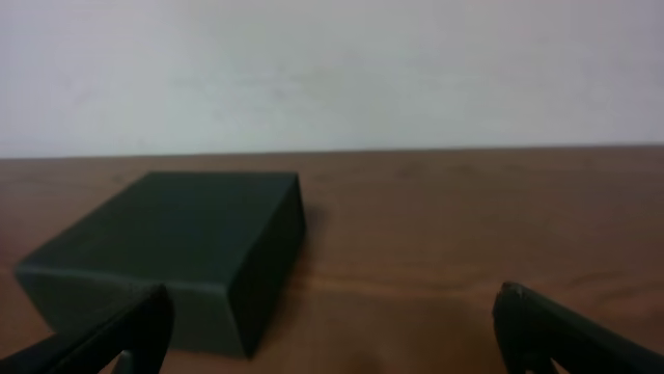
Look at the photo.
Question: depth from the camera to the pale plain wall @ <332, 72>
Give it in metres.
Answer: 0.579

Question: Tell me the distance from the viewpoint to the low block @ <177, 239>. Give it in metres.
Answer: 0.295

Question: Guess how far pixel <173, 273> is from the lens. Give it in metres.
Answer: 0.255

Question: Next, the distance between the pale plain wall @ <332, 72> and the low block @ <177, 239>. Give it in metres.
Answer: 0.398

